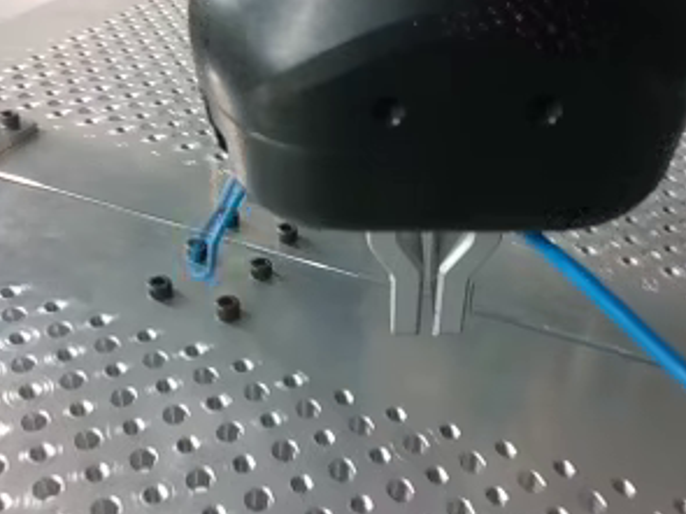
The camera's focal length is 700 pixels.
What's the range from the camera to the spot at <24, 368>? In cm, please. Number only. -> 25.6
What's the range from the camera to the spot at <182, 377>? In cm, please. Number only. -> 25.6
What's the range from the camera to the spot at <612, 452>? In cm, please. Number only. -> 24.3
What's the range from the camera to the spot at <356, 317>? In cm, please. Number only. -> 29.1
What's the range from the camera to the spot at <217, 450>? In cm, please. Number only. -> 23.2
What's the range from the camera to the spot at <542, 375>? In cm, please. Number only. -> 27.2
